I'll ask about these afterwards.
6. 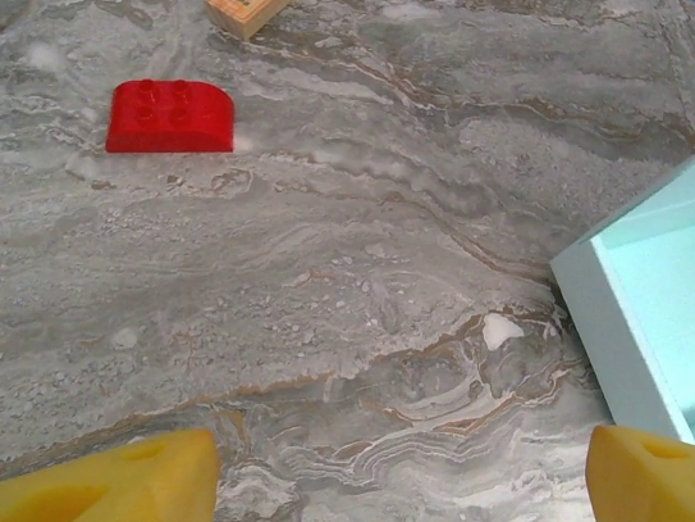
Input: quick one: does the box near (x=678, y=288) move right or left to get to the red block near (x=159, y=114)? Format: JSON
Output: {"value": "left"}
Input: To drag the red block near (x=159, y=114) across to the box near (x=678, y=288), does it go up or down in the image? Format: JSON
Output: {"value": "down"}
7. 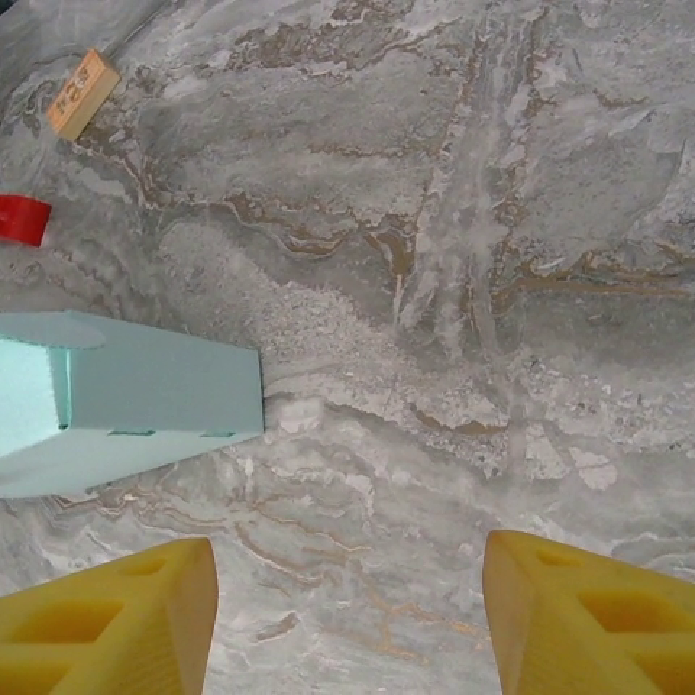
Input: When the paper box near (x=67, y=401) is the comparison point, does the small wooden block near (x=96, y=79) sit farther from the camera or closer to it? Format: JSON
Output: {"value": "farther"}
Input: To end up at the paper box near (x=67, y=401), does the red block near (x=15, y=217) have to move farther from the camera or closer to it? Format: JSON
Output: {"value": "closer"}
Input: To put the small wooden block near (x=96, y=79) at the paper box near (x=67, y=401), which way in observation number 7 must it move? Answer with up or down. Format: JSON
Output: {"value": "down"}
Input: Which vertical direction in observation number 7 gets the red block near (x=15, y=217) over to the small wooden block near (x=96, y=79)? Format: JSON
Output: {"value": "up"}
